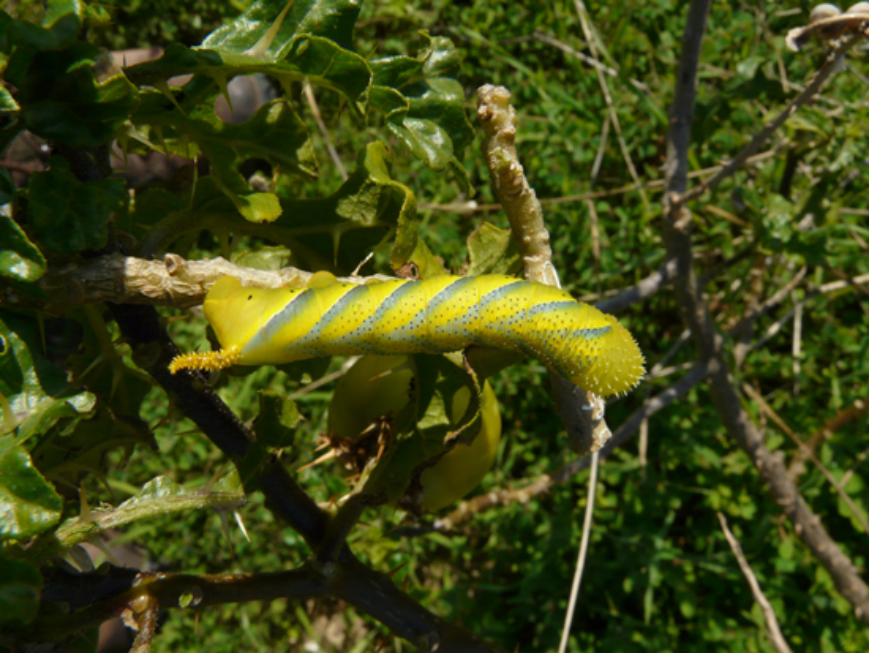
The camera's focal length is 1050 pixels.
how far apart the green leaf at 299,218 and the dry plant stalk at 534,252
(in inches) Just the number.
Answer: 2.4
Would the green leaf at 299,218 be more than 20 in from the camera in this shot?
Answer: no
15 in — is pixel 63,62 closer than that to the camera?
Answer: yes
From where this photo was taken, how far away is the dry plant stalk at 534,252? (in inches) Just the number.
Answer: 9.7
What distance separates pixel 63,62 from pixel 364,427? (in inches) Just the number.
Answer: 5.0
At what distance from the camera does pixel 364,427 appear? (in inches) Just the number.
Answer: 11.4
does pixel 316,236 exceed 7.4 in in distance from the camera
Answer: yes
In this picture, how far from the camera is pixel 296,22? (in inches) Just the number.
Answer: 9.5
